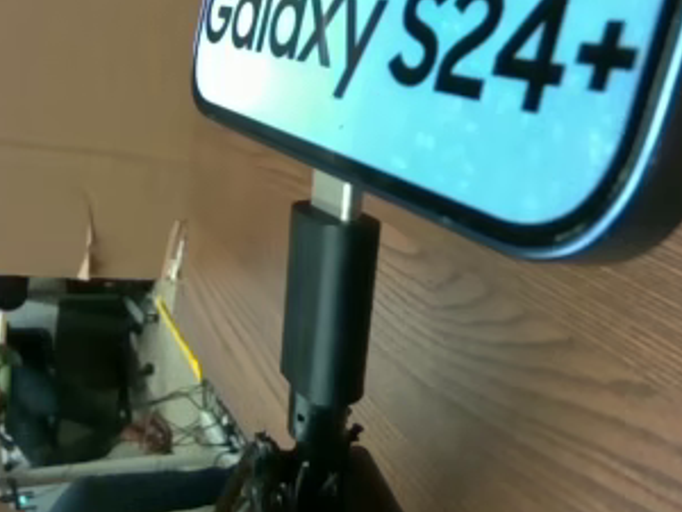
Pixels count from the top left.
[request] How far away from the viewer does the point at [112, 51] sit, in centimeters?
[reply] 79.6 cm
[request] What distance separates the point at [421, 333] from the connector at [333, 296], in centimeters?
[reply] 39.9 cm
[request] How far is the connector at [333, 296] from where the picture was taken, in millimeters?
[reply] 87 mm
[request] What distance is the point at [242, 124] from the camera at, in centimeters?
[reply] 8.7 cm
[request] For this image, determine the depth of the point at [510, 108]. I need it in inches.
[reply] 2.1 in
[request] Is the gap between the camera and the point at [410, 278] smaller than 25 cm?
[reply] No
